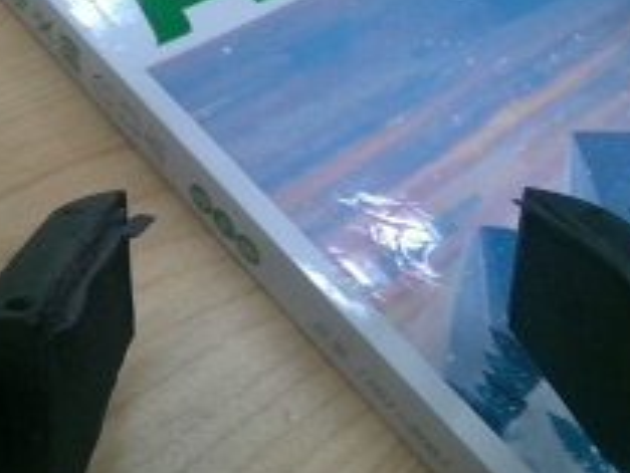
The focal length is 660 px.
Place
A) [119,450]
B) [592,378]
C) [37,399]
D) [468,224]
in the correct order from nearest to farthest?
[37,399] < [592,378] < [119,450] < [468,224]

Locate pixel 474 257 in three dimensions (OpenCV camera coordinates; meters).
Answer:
(0.030, 0.004, 0.127)

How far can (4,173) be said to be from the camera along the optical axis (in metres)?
0.132

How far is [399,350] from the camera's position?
114 millimetres

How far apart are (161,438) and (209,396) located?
0.037 feet

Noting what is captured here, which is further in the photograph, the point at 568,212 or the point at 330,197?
the point at 330,197

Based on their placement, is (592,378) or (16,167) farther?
(16,167)

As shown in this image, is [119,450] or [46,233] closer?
[46,233]

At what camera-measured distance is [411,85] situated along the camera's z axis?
0.486 feet

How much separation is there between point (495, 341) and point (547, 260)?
0.034m

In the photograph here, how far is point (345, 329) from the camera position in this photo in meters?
0.117

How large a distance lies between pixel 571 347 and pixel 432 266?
0.133ft

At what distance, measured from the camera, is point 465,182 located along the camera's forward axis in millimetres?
137

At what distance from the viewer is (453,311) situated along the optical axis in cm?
12.0

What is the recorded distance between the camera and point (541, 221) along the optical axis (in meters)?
0.090

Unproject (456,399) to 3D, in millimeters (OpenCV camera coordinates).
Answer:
(23, 27, 112)

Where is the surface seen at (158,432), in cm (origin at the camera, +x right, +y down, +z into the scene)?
(-2.7, 3.4, 11.2)

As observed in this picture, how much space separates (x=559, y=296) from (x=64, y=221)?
0.207 feet

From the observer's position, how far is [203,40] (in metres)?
0.141

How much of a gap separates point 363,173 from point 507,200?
0.030m

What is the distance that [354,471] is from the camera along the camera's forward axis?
11.7cm

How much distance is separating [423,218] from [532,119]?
0.139 ft

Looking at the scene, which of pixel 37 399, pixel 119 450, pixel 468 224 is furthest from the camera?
pixel 468 224
